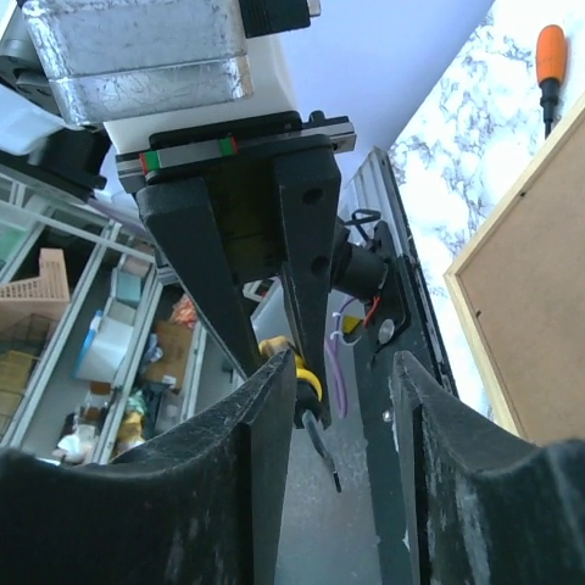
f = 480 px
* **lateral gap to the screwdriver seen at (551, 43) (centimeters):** right 19
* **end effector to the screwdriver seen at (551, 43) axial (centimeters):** 39
